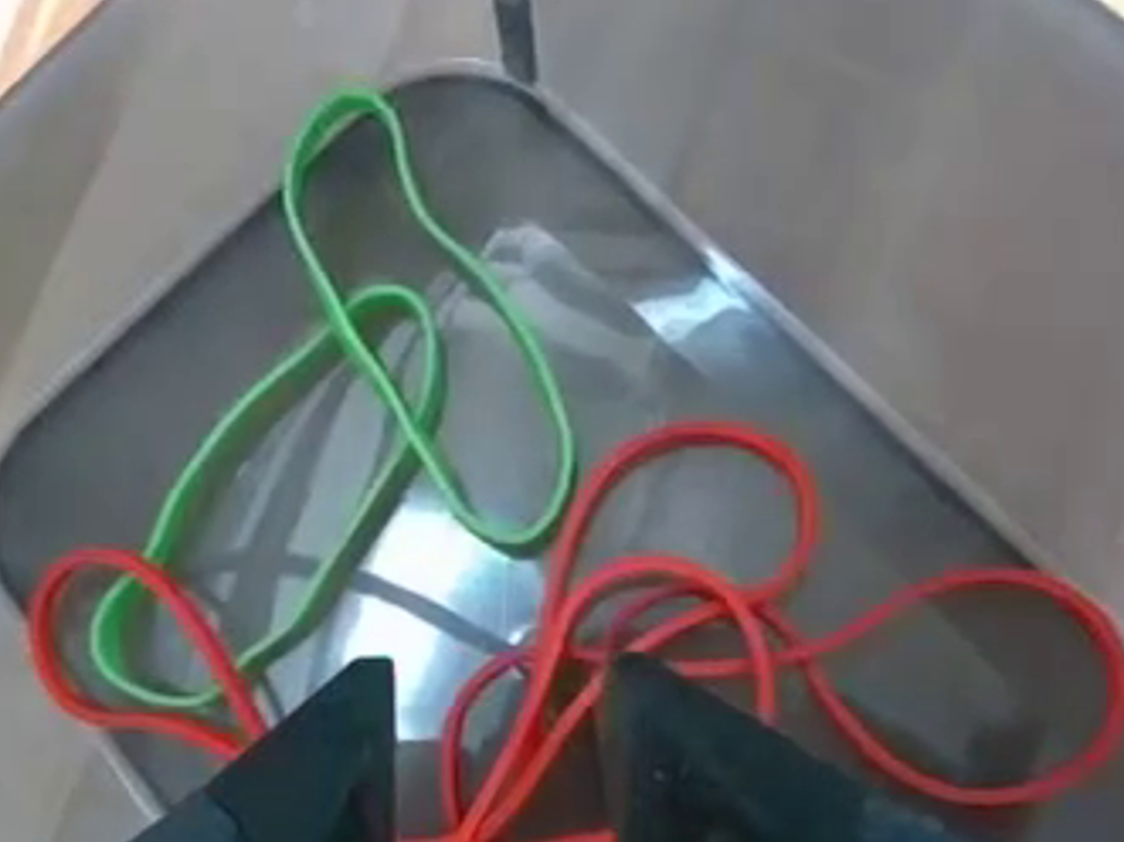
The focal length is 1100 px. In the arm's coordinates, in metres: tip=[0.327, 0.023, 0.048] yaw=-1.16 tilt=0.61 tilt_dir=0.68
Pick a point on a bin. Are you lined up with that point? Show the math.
Bin: at (911, 337)
Spot straight below the gripper: (546, 729)
Gap right in the image ≈ 0.056 m
Gap up in the image ≈ 0.056 m
Image right, in the arm's axes = (cos(yaw), sin(yaw)) = (cos(-1.16), sin(-1.16)) = (0.399, -0.917)
Image up, in the arm's axes = (-sin(yaw), cos(yaw)) = (0.917, 0.399)
Move = gap right · image right + gap up · image up = 0.056 · (0.399, -0.917) + 0.056 · (0.917, 0.399) = (0.074, -0.029) m
Target = tip + move = (0.327, 0.023) + (0.074, -0.029) = (0.401, -0.006) m
Distance to move = √(0.074² + (-0.029)²) = 0.079 m
Lined up (within 0.02 m)? 0.079 ≥ 0.02, so no
